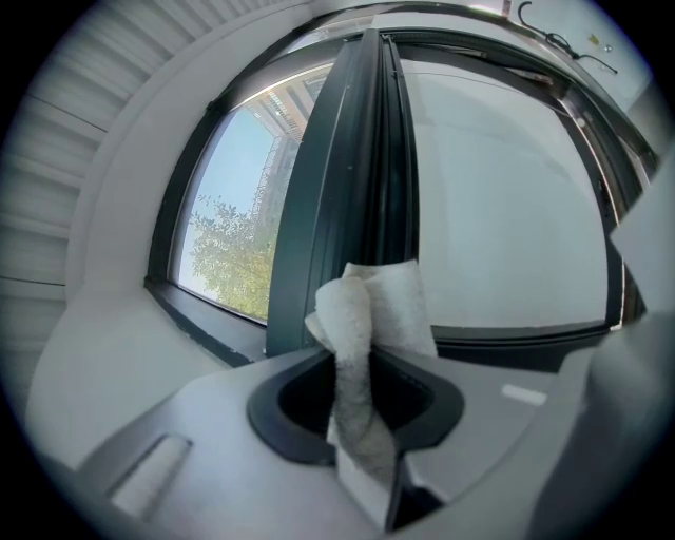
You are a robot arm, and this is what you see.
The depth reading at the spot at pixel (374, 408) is 0.092 m.
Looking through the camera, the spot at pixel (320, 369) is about 0.081 m away.
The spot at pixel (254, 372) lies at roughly 0.063 m from the camera.
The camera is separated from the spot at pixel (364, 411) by 0.089 m.
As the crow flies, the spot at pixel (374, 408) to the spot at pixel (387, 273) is 0.100 m.
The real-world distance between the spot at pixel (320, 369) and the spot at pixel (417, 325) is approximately 0.073 m.
